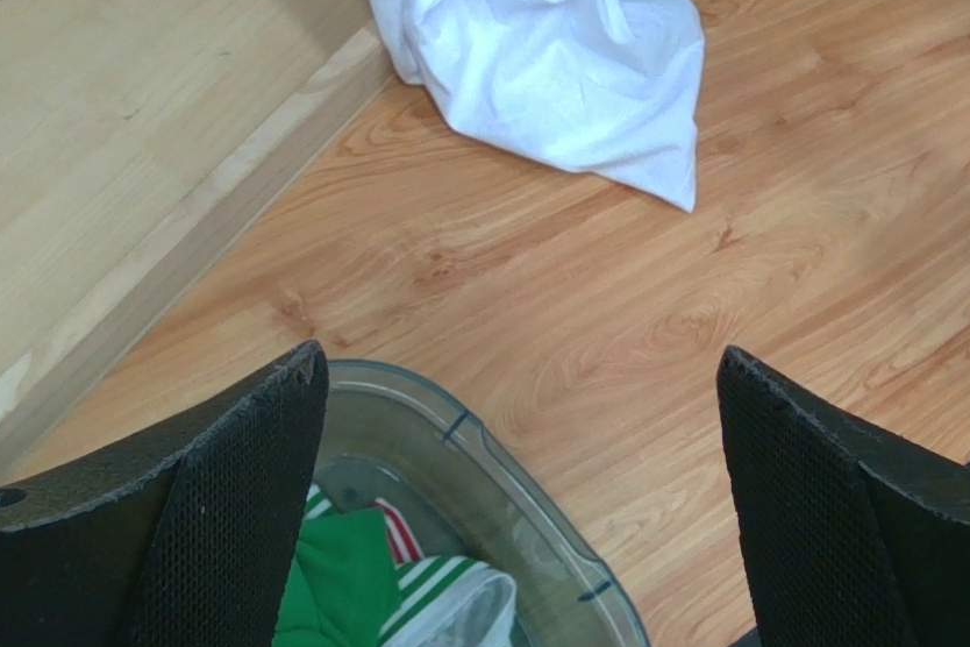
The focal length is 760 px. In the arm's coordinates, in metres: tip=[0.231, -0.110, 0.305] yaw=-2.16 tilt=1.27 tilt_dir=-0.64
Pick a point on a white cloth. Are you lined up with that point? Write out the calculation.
White cloth: at (542, 30)
Going straight down, the gripper lands at: (448, 499)
Offset right in the picture ≈ 0.047 m
Offset up in the picture ≈ 0.289 m
Picture right, in the arm's axes = (cos(yaw), sin(yaw)) = (cos(-2.16), sin(-2.16)) = (-0.556, -0.831)
Picture up, in the arm's axes = (-sin(yaw), cos(yaw)) = (0.831, -0.556)
Move = offset right * picture right + offset up * picture up = 0.047 * (-0.556, -0.831) + 0.289 * (0.831, -0.556) = (0.214, -0.200) m
Target = tip + move = (0.231, -0.110) + (0.214, -0.200) = (0.445, -0.310) m
Distance to move = sqrt(0.214^2 + (-0.200)^2) = 0.293 m
Lined up (within 0.02 m)? 0.293 >= 0.02, so no
